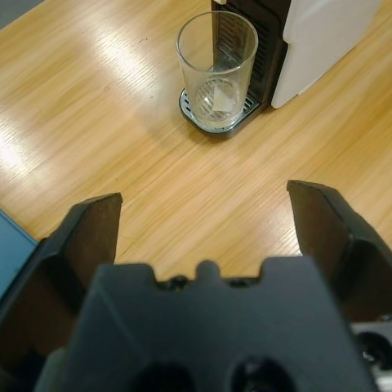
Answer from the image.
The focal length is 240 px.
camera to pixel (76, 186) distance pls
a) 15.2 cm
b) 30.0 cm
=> b
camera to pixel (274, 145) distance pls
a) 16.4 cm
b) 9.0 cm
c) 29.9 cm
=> c
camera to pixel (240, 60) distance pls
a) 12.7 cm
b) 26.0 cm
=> b
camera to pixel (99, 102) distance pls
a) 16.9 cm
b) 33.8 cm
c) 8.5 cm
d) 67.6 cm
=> b
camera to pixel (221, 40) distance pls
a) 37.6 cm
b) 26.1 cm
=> b
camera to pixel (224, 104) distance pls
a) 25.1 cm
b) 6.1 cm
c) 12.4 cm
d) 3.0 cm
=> a
